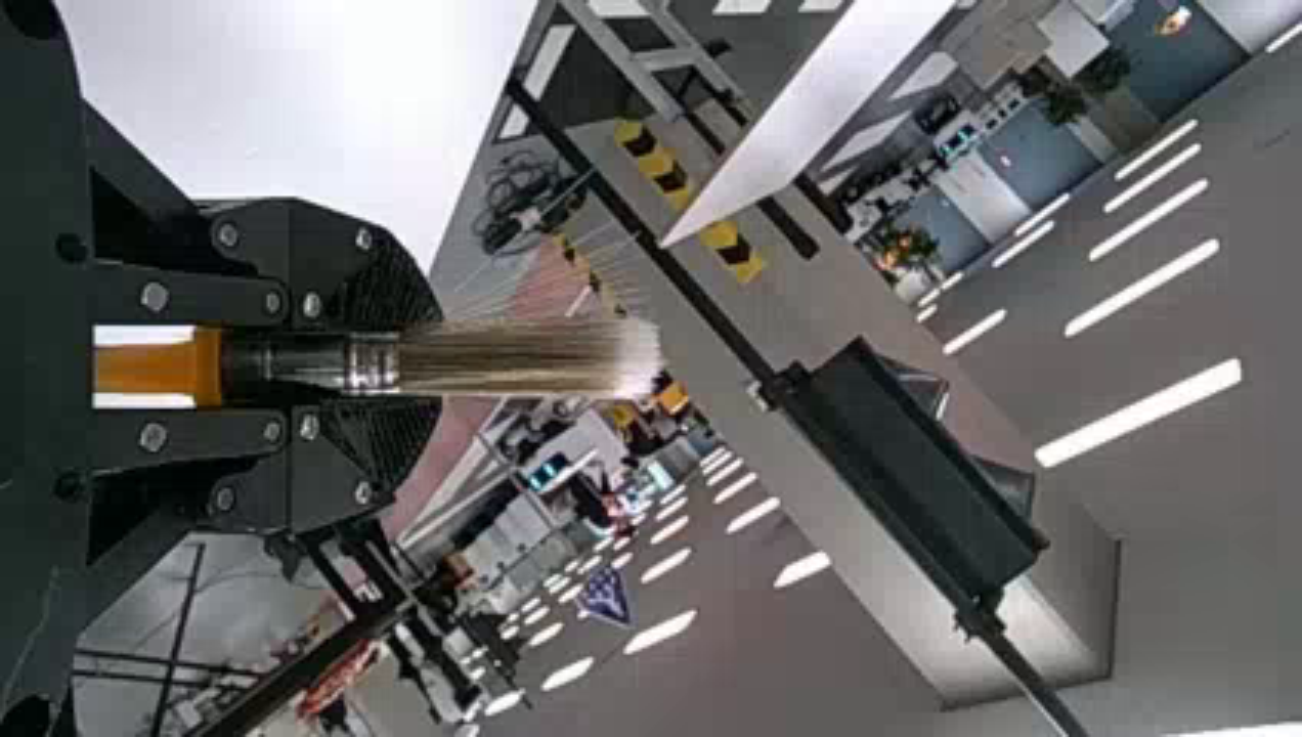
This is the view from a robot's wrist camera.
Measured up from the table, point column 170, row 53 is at 0.0cm.
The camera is 29.3cm above the table.
